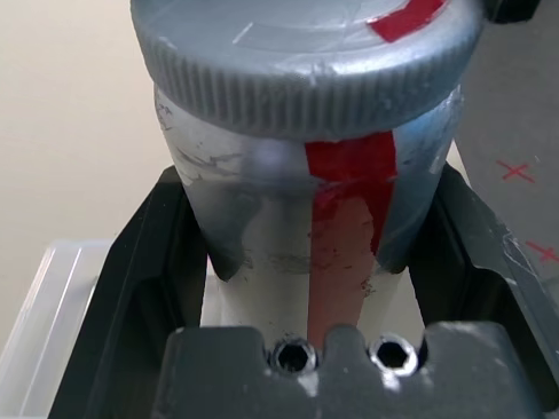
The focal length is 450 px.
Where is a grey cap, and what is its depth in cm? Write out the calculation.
Location: (306, 20)
Edges: (133, 18), (481, 18)
Apparent span = 481 - 133 = 348 px
Real span ≈ 5.4 cm
Distance from the camera = focal length × real span / apparent span = 450 × 5.4 / 348 = 7.0 cm
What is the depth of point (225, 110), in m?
0.066
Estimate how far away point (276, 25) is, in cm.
6.7
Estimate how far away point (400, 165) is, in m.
0.074
